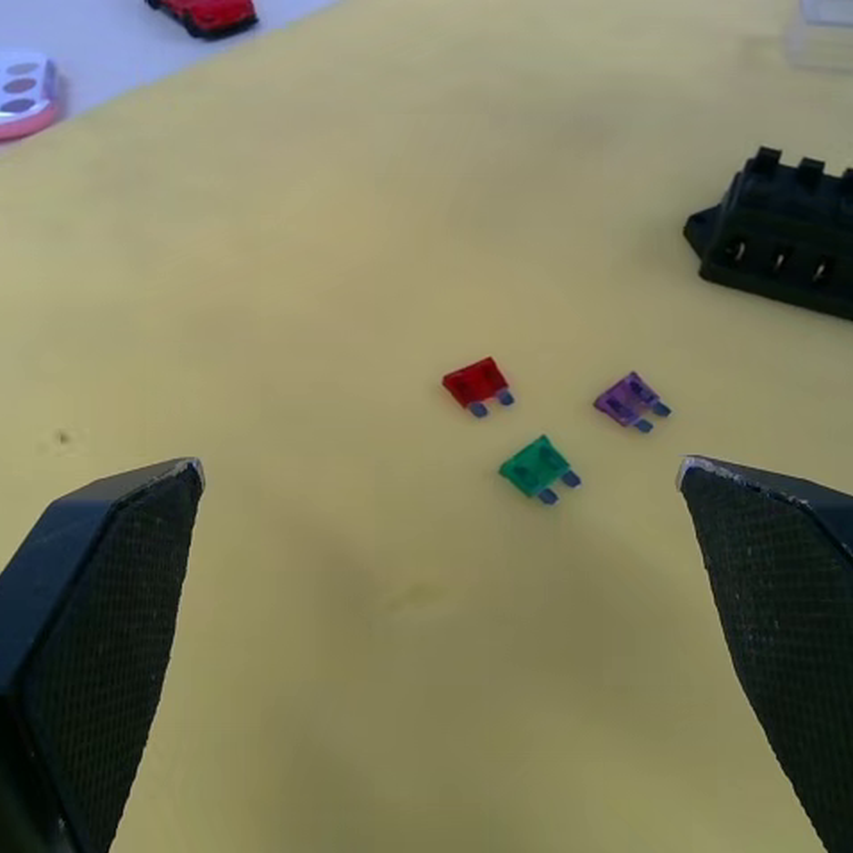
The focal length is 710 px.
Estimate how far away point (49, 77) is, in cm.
39.7
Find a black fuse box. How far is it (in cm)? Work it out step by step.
Position in the image: (823, 250)
Opposite edges: (808, 309), (847, 168)
Size in the image = sqrt((847 - 808)^2 + (309 - 168)^2) = 146 px
Physical size ≈ 5.0 cm
Depth = focal length * physical size / size in the image = 710 * 5.0 / 146 = 24.3 cm
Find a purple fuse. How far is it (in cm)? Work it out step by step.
Position in the image: (629, 397)
Opposite edges: (612, 386), (652, 426)
Size in the image = sqrt((652 - 612)^2 + (426 - 386)^2) = 57 px
Physical size ≈ 1.8 cm
Depth = focal length * physical size / size in the image = 710 * 1.8 / 57 = 22.4 cm
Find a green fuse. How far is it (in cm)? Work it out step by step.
Position in the image: (538, 466)
Opposite edges: (519, 449), (557, 497)
Size in the image = sqrt((557 - 519)^2 + (497 - 449)^2) = 61 px
Physical size ≈ 1.8 cm
Depth = focal length * physical size / size in the image = 710 * 1.8 / 61 = 21.0 cm
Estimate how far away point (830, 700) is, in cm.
7.0
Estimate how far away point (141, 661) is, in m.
0.078
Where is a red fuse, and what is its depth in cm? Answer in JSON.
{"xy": [479, 382], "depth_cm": 23.0}
